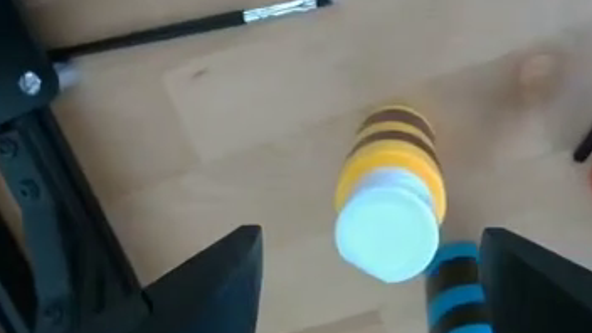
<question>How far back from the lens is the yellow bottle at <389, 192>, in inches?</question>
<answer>5.5 inches</answer>
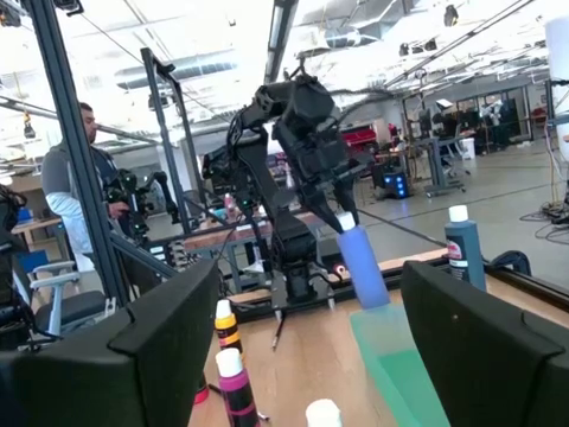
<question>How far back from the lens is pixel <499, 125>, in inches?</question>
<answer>207.7 inches</answer>
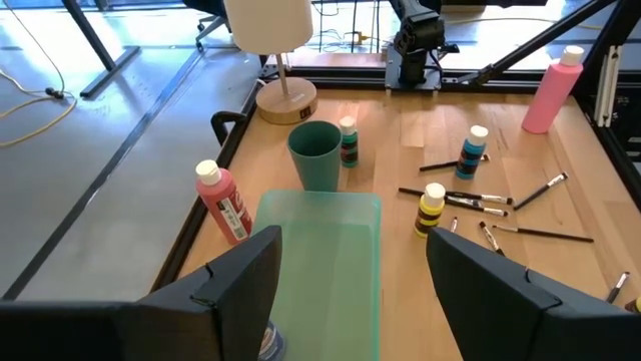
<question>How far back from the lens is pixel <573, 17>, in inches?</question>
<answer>23.6 inches</answer>
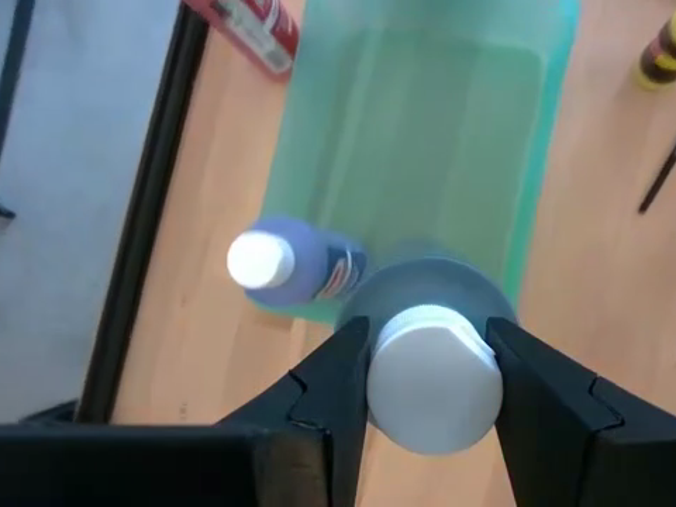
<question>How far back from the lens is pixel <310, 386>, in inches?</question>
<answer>2.8 inches</answer>
